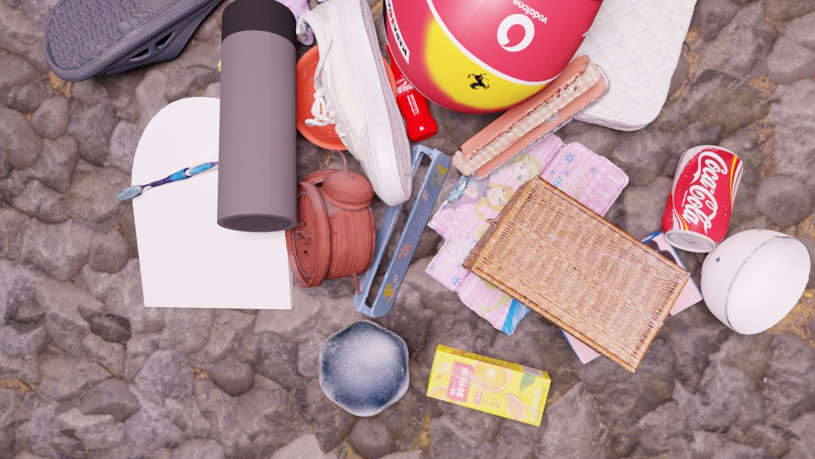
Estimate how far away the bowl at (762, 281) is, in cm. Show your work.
Endpoints: (700, 281), (808, 281)
Actual size ≈ 11.6 cm
Size in pixels = 808 - 700 = 108 px
Focal length ≈ 580 px
Distance = focal length · actual size / size in pixels = 580 · 11.6 / 108 = 62.3 cm
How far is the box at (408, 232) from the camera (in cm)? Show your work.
Endpoints: (433, 149), (366, 316)
Actual size ≈ 21.1 cm
Size in pixels = √((433 - 366)² + (316 - 149)²) = 180 px
Distance = focal length · actual size / size in pixels = 580 · 21.1 / 180 = 68.0 cm
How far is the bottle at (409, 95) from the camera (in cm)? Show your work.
Endpoints: (387, 45), (418, 141)
Actual size ≈ 12.0 cm
Size in pixels = √((418 - 387)² + (141 - 45)²) = 101 px
Distance = focal length · actual size / size in pixels = 580 · 12.0 / 101 = 68.9 cm
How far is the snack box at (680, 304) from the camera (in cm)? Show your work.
Endpoints: (564, 336), (684, 264)
Actual size ≈ 16.1 cm
Size in pixels = √((684 - 564)² + (336 - 264)²) = 140 px
Distance = focal length · actual size / size in pixels = 580 · 16.1 / 140 = 66.7 cm
